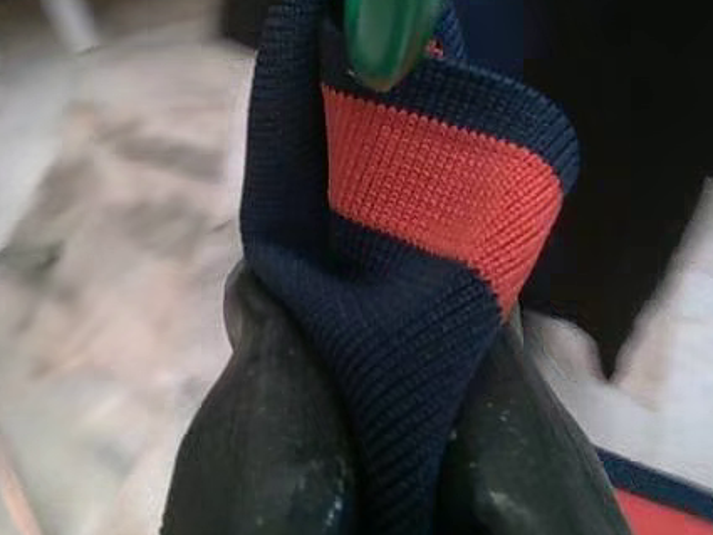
Tell me the distance between the camera and pixel [130, 252]. (Unit: centimetres)
Its depth is about 93.2 cm.

If I drew a straight line from pixel [130, 252] to pixel [361, 341], how long would it be? (Unit: centimetres)
Just about 92.8 cm.

Need the farther of pixel [66, 341] and pixel [361, 341] from the camera.
I'd go with pixel [66, 341].

For pixel [52, 337] and pixel [458, 238], which is farther from the camera?
I think pixel [52, 337].

Report the depth value at pixel [111, 233]. (Unit: centimetres)
Depth: 95.2 cm.

What's the straight distance from pixel [111, 233] over to pixel [317, 348]? (Unit: centimetres)
About 95.5 cm, straight-line.

What's the range from the camera to pixel [317, 348]? (Unit: centimetres)
6.5 cm, roughly.

